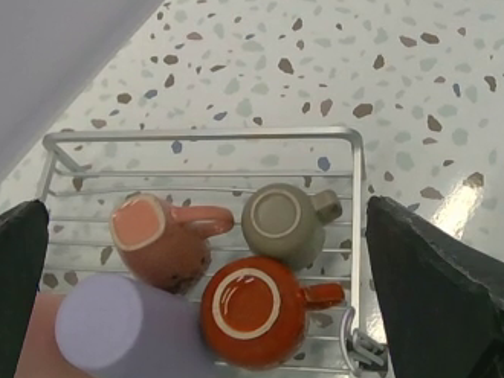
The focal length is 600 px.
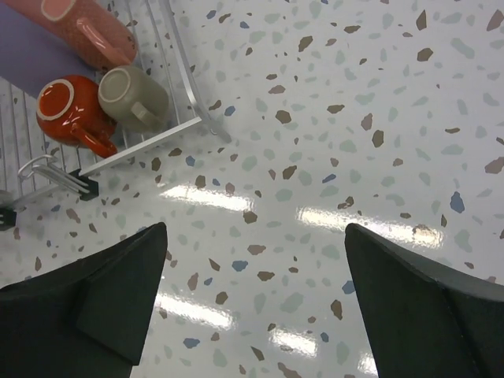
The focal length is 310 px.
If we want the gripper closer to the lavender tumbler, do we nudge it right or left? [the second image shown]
left
